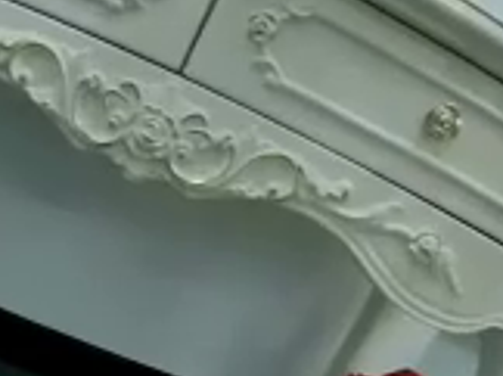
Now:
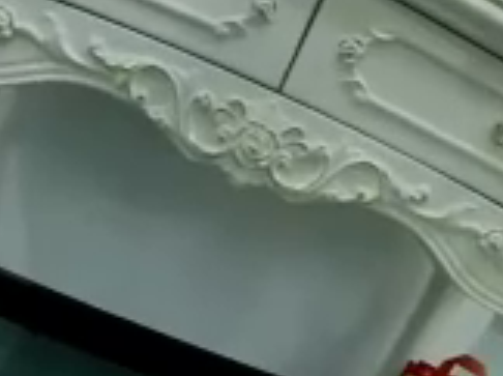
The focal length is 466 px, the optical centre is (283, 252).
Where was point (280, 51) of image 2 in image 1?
[182, 28]
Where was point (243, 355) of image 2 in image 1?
[175, 367]
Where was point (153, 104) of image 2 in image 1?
[37, 86]
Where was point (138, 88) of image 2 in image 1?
[20, 68]
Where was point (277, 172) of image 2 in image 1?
[176, 164]
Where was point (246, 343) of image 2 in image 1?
[178, 354]
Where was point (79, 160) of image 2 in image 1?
[0, 156]
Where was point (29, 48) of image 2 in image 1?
out of view
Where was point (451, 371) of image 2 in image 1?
out of view
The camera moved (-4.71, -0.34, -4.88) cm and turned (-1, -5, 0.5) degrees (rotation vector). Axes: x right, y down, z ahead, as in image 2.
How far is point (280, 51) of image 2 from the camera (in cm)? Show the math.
In image 1: (182, 28)
Lens distortion: too large to triangulate
Estimated depth ~ 39.0 cm
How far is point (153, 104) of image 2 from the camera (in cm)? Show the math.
In image 1: (37, 86)
Lens distortion: too large to triangulate
Estimated depth ~ 38.8 cm
